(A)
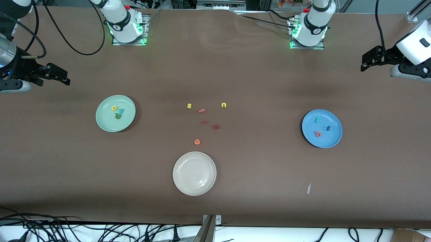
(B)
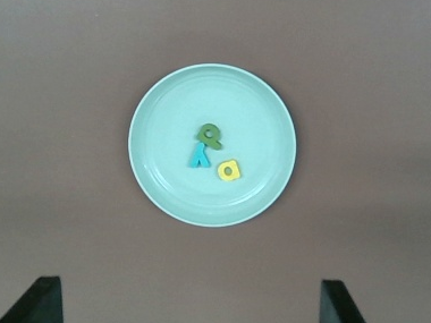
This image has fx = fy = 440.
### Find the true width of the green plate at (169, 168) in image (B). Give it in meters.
about 0.200m

